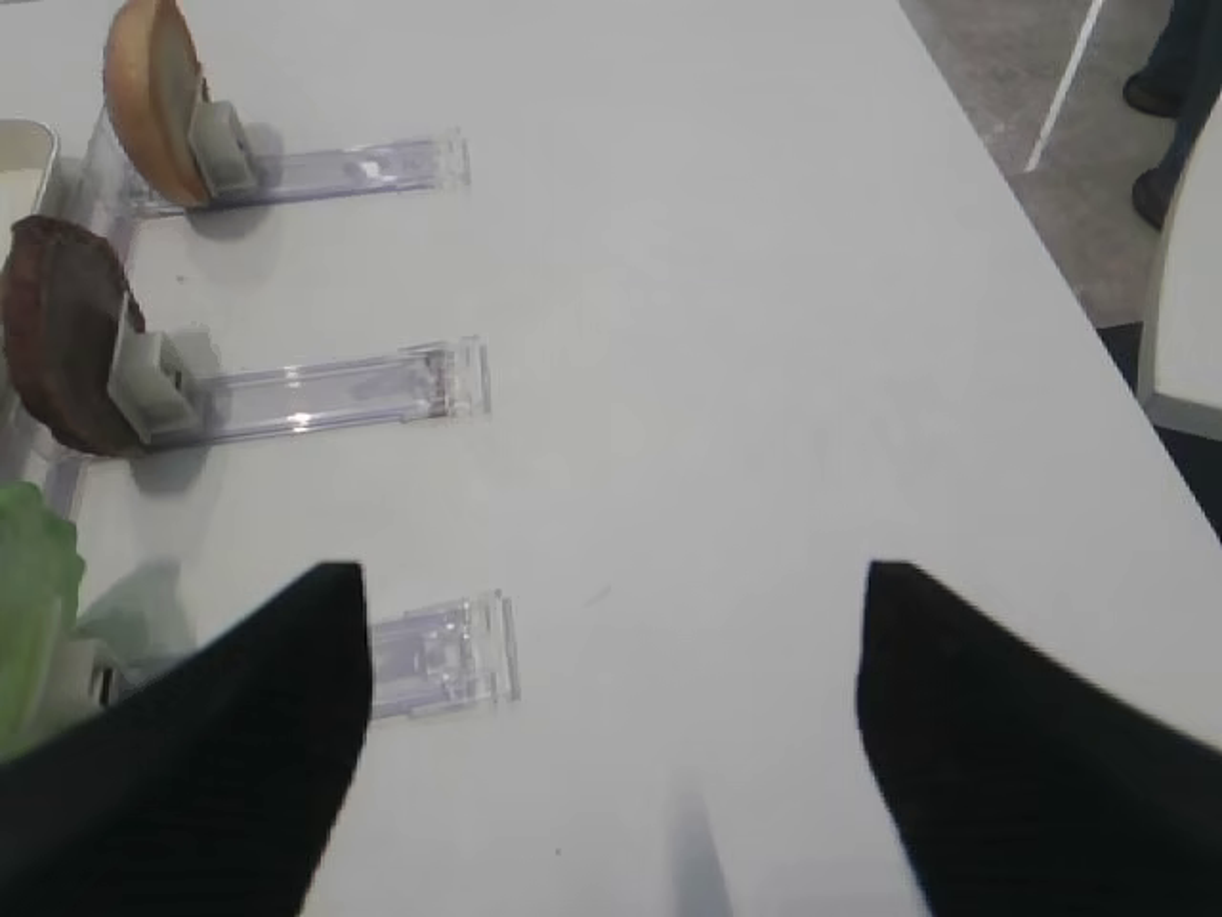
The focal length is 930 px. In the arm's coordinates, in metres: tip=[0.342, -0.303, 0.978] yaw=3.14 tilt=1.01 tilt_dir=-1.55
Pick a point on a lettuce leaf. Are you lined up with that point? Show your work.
Lettuce leaf: at (29, 593)
Where the gripper would land if lowered vertically: (631, 908)
Offset right in the image: about -0.185 m
Offset up in the image: about 0.079 m
Image right, in the arm's axes = (cos(yaw), sin(yaw)) = (cos(3.14), sin(3.14)) = (-1.000, 0.002)
Image up, in the arm's axes = (-sin(yaw), cos(yaw)) = (-0.002, -1.000)
Move = offset right * image right + offset up * image up = -0.185 * (-1.000, 0.002) + 0.079 * (-0.002, -1.000) = (0.185, -0.079) m
New position = tip + move = (0.342, -0.303) + (0.185, -0.079) = (0.527, -0.382) m
Length of the move = sqrt(0.185^2 + (-0.079)^2) = 0.201 m
Lined up (within 0.02 m)? 0.201 >= 0.02, so no
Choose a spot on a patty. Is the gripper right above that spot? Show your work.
Patty: at (58, 363)
Where the gripper would land if lowered vertically: (631, 908)
Offset right in the image: about -0.195 m
Offset up in the image: about 0.157 m
Image right, in the arm's axes = (cos(yaw), sin(yaw)) = (cos(3.14), sin(3.14)) = (-1.000, 0.002)
Image up, in the arm's axes = (-sin(yaw), cos(yaw)) = (-0.002, -1.000)
Move = offset right * image right + offset up * image up = -0.195 * (-1.000, 0.002) + 0.157 * (-0.002, -1.000) = (0.195, -0.157) m
New position = tip + move = (0.342, -0.303) + (0.195, -0.157) = (0.537, -0.460) m
Length of the move = sqrt(0.195^2 + (-0.157)^2) = 0.250 m
Lined up (within 0.02 m)? 0.250 >= 0.02, so no
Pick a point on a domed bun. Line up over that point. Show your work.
Domed bun: at (155, 96)
Where the gripper would land if lowered vertically: (631, 908)
Offset right in the image: about -0.202 m
Offset up in the image: about 0.305 m
Image right, in the arm's axes = (cos(yaw), sin(yaw)) = (cos(3.14), sin(3.14)) = (-1.000, 0.002)
Image up, in the arm's axes = (-sin(yaw), cos(yaw)) = (-0.002, -1.000)
Move = offset right * image right + offset up * image up = -0.202 * (-1.000, 0.002) + 0.305 * (-0.002, -1.000) = (0.201, -0.305) m
New position = tip + move = (0.342, -0.303) + (0.201, -0.305) = (0.543, -0.608) m
Length of the move = sqrt(0.201^2 + (-0.305)^2) = 0.365 m
Lined up before the move (within 0.02 m)? 0.365 >= 0.02, so no
